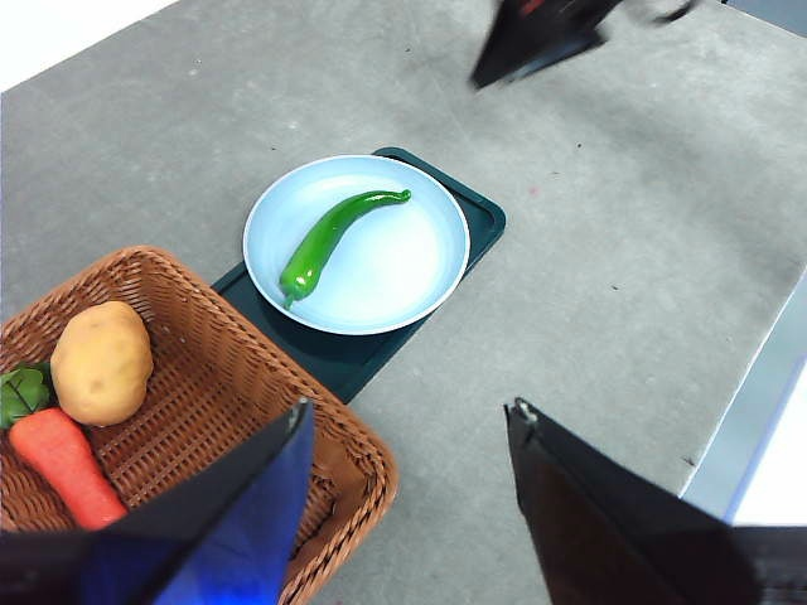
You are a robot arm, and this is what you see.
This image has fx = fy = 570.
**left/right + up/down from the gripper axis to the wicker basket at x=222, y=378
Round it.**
left by 0.15 m; down by 0.14 m

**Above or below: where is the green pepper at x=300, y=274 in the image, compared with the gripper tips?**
above

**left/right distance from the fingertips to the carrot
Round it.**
left by 0.25 m

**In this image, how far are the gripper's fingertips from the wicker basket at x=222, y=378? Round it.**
about 0.36 m

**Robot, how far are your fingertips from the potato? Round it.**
about 0.34 m

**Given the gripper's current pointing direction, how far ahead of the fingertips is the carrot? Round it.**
about 0.22 m

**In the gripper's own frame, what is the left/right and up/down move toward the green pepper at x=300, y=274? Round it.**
left by 0.10 m; down by 0.08 m

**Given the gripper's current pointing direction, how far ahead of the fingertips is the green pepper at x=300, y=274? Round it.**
about 0.36 m

